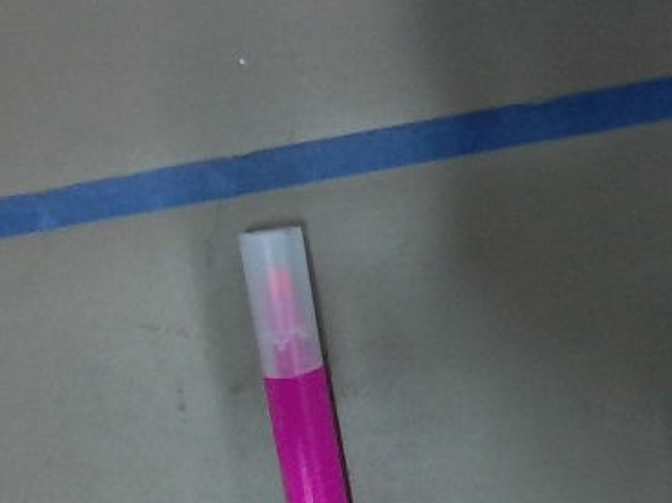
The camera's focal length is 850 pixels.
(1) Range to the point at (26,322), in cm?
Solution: 22.6
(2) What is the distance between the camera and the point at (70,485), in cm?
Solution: 23.0
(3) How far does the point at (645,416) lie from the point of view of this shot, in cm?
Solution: 20.9
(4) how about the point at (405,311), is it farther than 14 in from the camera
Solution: No.
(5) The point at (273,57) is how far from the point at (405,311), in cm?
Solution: 7.0
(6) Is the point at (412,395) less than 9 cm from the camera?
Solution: No.
